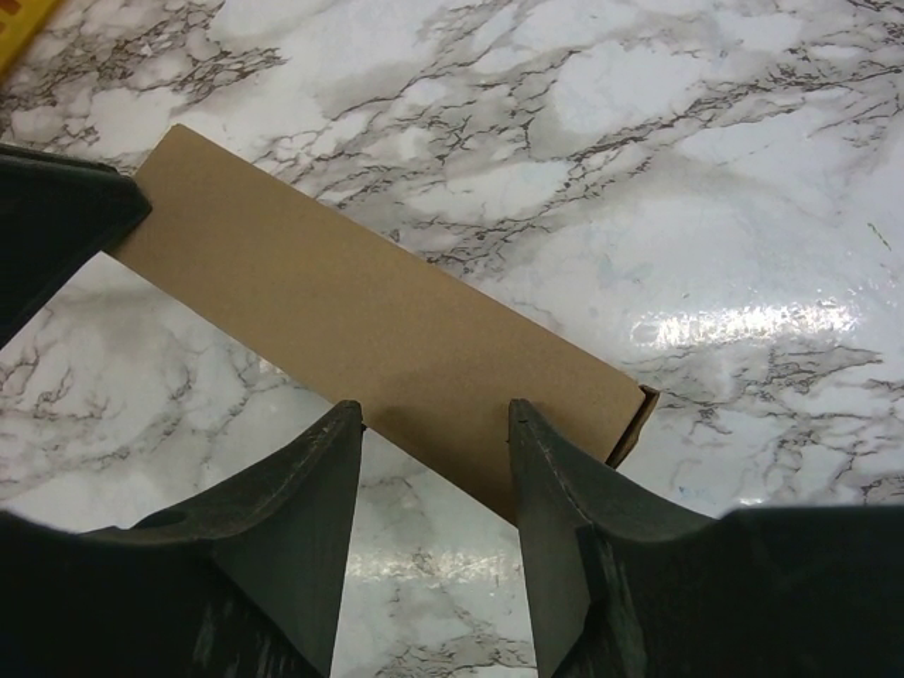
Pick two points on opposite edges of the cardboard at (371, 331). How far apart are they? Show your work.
Physical size ≈ 4.9 cm
Edge pixels: (331, 400), (415, 256)
Size in the image = √((415 - 331)² + (400 - 256)²) = 167 px
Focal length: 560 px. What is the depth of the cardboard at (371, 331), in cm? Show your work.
Distance = focal length × physical size / size in the image = 560 × 4.9 / 167 = 16.4 cm
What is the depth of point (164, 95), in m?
0.308
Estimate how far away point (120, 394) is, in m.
0.296
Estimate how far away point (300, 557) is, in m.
0.093
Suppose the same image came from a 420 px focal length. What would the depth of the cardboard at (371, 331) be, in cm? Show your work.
Distance = focal length × physical size / size in the image = 420 × 4.9 / 167 = 12.3 cm
